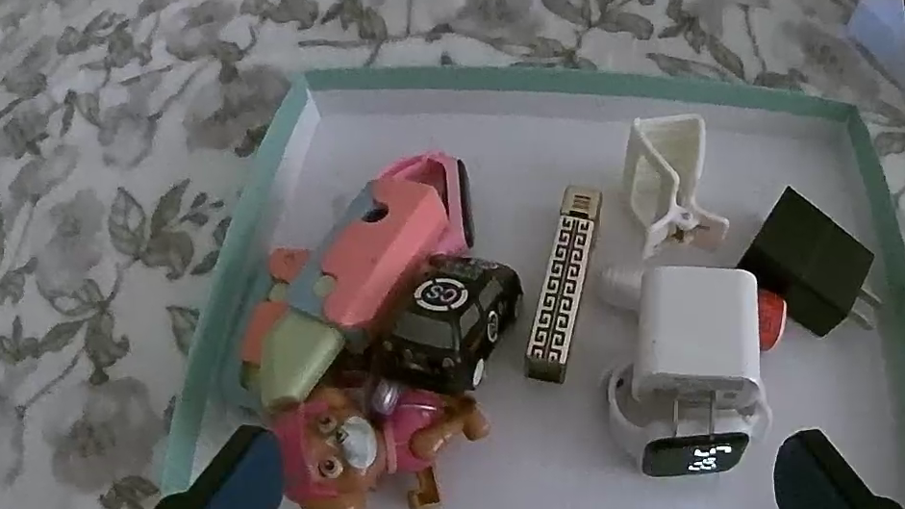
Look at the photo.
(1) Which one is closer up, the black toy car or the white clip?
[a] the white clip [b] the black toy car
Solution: [b] the black toy car
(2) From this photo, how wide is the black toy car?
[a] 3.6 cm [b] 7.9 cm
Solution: [a] 3.6 cm
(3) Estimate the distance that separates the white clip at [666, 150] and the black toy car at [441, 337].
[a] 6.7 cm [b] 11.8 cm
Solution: [b] 11.8 cm
